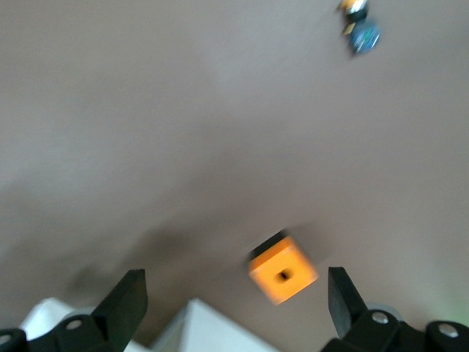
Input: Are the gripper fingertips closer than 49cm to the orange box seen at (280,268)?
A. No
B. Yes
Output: B
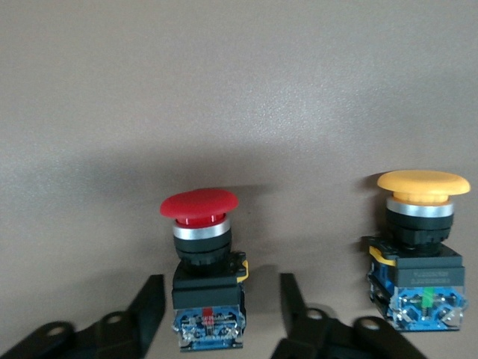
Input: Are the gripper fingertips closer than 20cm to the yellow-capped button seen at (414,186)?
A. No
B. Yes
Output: B
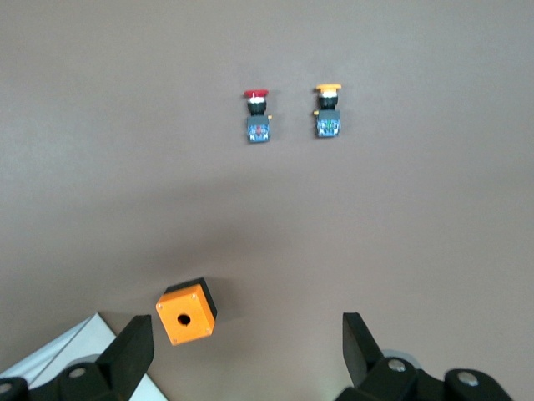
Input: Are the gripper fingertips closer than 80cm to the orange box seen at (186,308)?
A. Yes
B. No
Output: A
